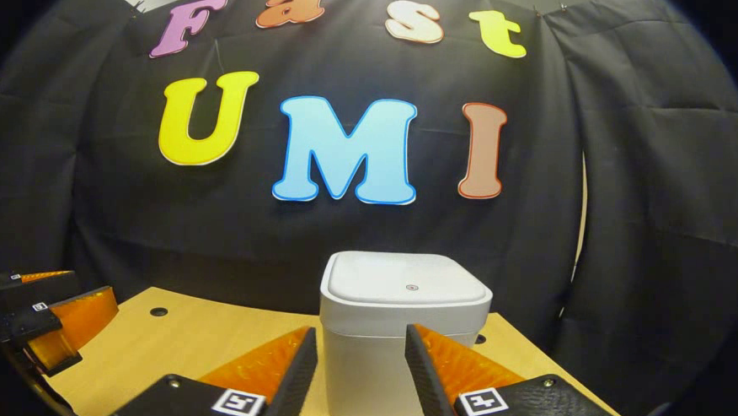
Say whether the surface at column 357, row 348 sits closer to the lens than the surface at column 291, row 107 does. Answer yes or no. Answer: yes
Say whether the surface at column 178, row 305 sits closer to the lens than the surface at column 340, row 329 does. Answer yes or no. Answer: no
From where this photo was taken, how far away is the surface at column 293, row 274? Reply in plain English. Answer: The depth at the surface at column 293, row 274 is 679mm.
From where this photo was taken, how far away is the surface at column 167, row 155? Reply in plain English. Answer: The depth of the surface at column 167, row 155 is 568mm.
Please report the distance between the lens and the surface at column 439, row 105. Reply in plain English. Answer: The z-distance from the camera to the surface at column 439, row 105 is 672mm.
